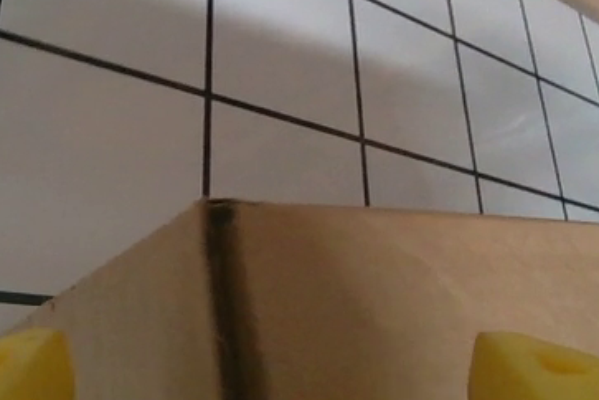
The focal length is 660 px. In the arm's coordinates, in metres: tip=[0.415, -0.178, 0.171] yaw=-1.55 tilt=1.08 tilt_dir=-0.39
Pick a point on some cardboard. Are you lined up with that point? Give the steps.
Cardboard: at (273, 352)
Spot straight below the gripper: (270, 362)
Error right in the image: about -0.002 m
Error up in the image: about 0.000 m
Image right, in the arm's axes = (cos(yaw), sin(yaw)) = (cos(-1.55), sin(-1.55)) = (0.021, -1.000)
Image up, in the arm's axes = (-sin(yaw), cos(yaw)) = (1.000, 0.021)
Move = error right * image right + error up * image up = -0.002 * (0.021, -1.000) + 0.000 * (1.000, 0.021) = (0.000, 0.002) m
Goal = tip + move = (0.415, -0.178) + (0.000, 0.002) = (0.415, -0.176) m
Distance to move = sqrt(0.000^2 + 0.002^2) = 0.002 m
Lined up (within 0.02 m)? 0.002 < 0.02, so yes
